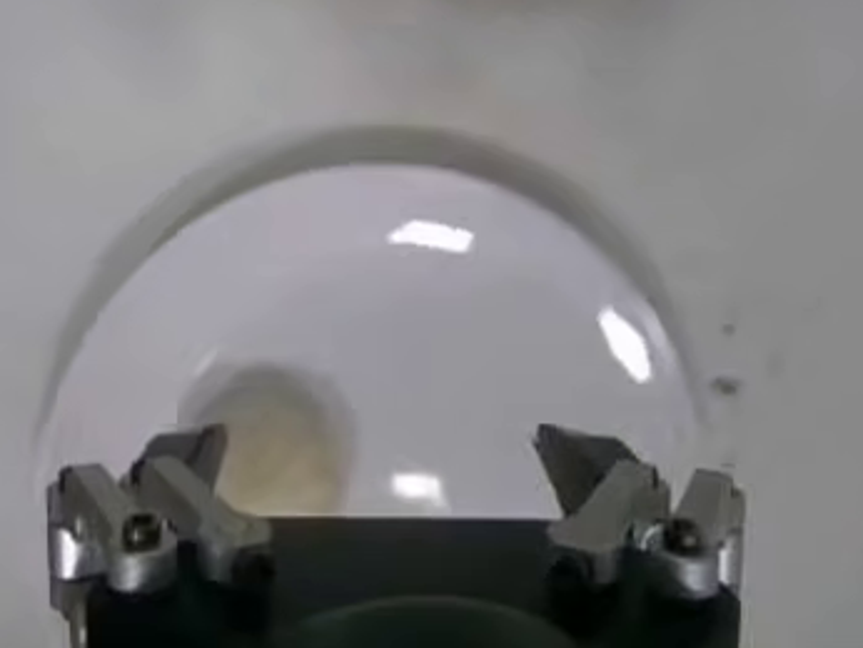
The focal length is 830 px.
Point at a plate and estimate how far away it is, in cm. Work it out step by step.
Location: (387, 287)
Opposite edges: (87, 337), (673, 343)
Size in pixels = √((673 - 87)² + (343 - 337)²) = 586 px
Physical size ≈ 27.3 cm
Depth = focal length × physical size / size in pixels = 830 × 27.3 / 586 = 38.7 cm
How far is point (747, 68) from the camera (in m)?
0.43
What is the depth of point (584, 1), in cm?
42.8
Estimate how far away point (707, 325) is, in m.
0.42
